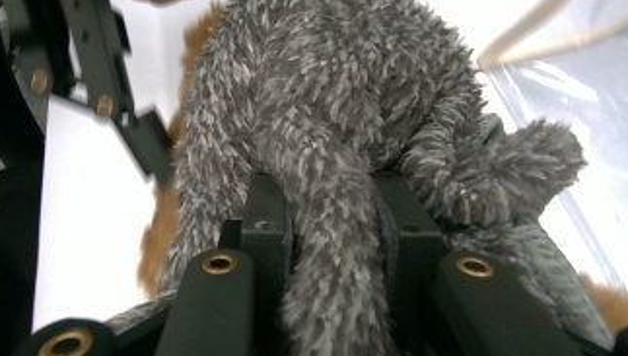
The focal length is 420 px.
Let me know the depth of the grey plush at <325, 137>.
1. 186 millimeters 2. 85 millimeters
2.
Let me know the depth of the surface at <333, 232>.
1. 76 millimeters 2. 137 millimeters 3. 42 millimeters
1.
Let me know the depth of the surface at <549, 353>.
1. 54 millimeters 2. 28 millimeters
1.
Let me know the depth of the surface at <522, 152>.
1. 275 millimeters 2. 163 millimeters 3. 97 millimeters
3.
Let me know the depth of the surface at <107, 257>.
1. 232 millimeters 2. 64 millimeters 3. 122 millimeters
1.
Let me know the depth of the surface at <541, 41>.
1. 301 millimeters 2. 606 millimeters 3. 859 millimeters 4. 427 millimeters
1.
